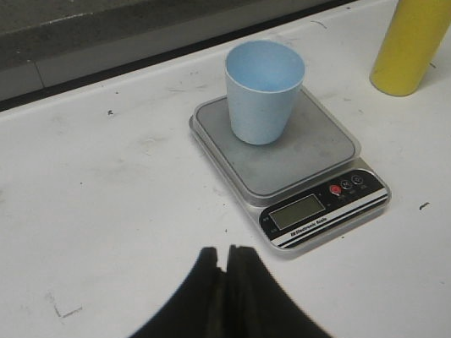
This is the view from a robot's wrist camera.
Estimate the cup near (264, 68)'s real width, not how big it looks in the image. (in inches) about 2.6 inches
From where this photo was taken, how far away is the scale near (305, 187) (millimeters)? about 424 millimeters
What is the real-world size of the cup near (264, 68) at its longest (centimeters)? about 10.1 centimeters
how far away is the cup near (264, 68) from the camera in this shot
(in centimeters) about 42.3 centimeters
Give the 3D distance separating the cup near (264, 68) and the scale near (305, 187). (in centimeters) about 12.8 centimeters
